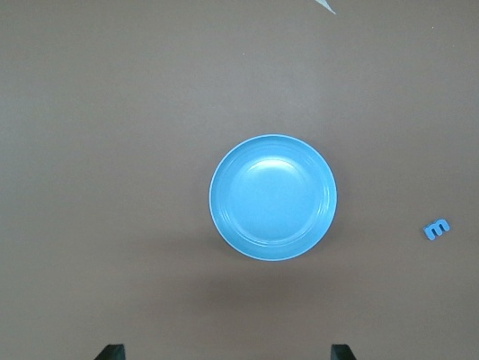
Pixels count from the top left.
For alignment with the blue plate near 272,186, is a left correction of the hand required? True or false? False.
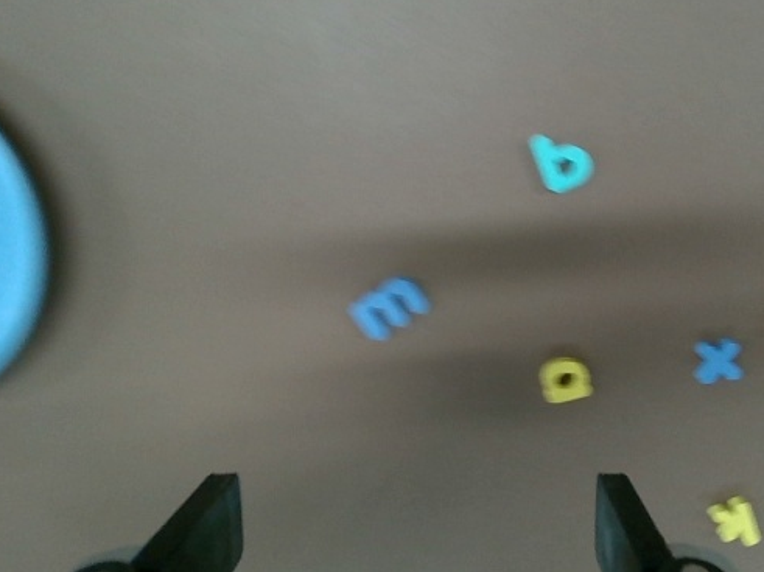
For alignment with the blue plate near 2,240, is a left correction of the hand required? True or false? True.
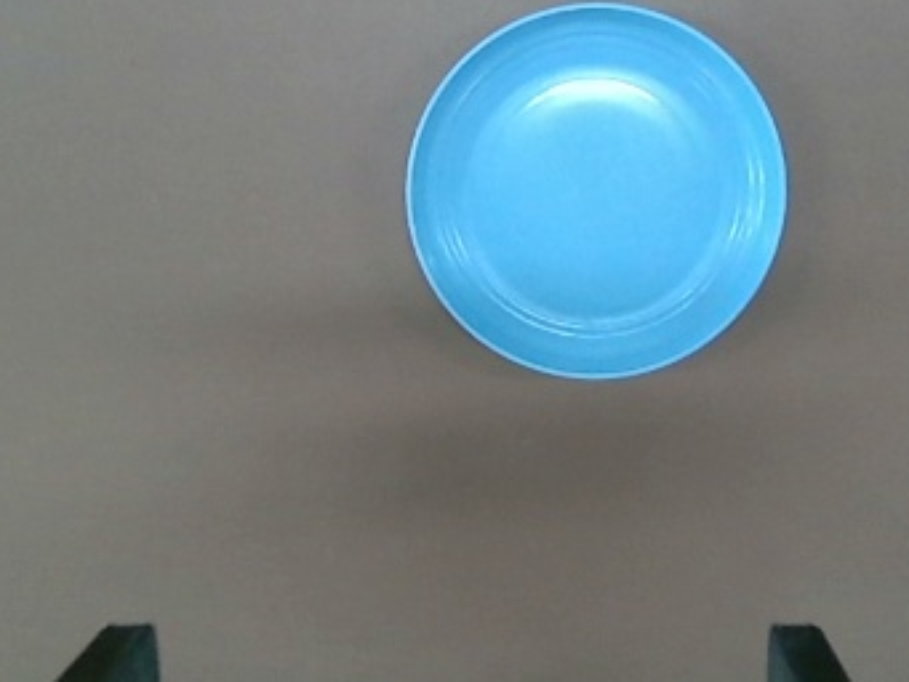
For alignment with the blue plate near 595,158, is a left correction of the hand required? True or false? False.
